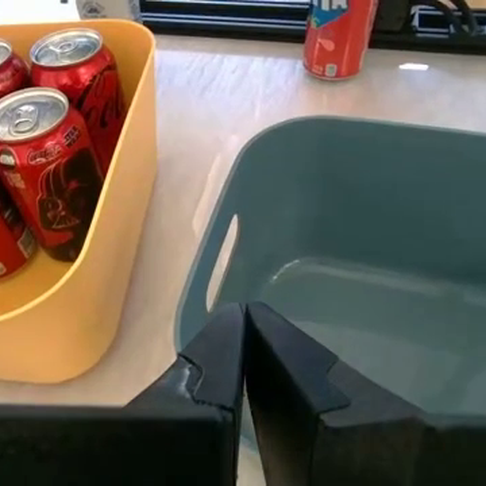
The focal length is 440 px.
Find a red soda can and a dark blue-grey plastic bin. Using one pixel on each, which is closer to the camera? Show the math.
Red soda can: pixel (340, 19), depth ~ 41.4 cm
Dark blue-grey plastic bin: pixel (427, 240), depth ~ 28.5 cm
Compare the depths: 28.5 < 41.4
Answer: dark blue-grey plastic bin
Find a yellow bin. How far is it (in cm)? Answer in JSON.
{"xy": [22, 328], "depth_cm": 20.3}
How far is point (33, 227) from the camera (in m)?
0.31
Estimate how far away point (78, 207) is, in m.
0.30
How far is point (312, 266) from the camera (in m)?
0.33
